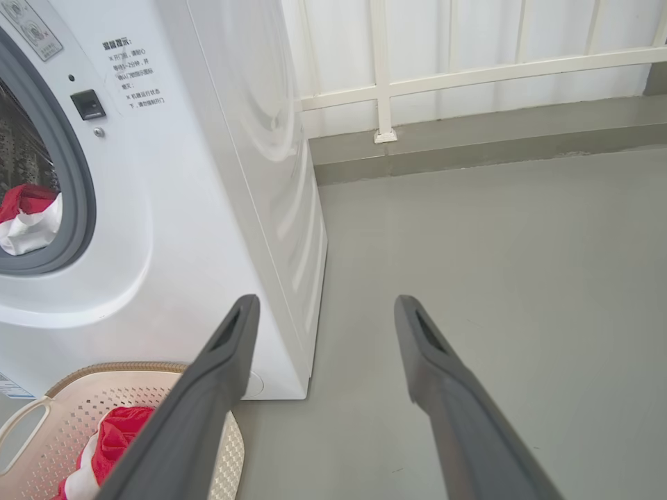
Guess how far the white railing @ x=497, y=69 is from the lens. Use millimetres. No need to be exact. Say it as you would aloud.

one thousand one hundred ten millimetres

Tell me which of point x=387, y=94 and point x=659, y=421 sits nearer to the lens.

point x=659, y=421

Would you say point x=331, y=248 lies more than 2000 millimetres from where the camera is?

no

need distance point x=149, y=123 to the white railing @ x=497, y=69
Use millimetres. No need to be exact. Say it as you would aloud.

one thousand one hundred fifty-six millimetres

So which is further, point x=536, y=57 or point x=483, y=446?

point x=536, y=57

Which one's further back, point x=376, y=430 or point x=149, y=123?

point x=376, y=430

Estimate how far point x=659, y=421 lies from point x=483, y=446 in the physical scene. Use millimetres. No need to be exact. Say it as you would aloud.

five hundred ninety-four millimetres

